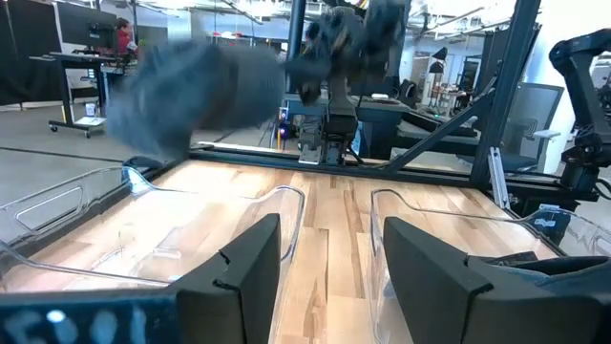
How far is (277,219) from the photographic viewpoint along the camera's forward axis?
102mm

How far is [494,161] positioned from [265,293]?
0.73 metres

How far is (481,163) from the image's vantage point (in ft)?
2.30

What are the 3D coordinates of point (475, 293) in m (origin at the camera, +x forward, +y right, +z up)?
(0.060, 0.033, -0.023)

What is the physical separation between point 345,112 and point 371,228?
0.31 m

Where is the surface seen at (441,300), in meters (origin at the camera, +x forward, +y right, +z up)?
(0.071, 0.031, -0.029)

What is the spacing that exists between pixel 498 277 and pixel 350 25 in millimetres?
443

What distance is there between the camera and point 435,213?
0.58 m

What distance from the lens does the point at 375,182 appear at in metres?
0.70

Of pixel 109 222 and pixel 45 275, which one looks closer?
pixel 45 275

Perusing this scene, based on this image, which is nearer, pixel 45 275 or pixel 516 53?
pixel 45 275

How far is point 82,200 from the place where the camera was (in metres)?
0.47

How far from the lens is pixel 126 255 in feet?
1.24

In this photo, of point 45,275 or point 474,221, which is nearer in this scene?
point 45,275

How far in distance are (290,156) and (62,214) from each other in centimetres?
46.6

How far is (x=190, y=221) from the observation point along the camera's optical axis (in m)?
0.47

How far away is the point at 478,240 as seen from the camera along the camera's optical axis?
49.6 cm
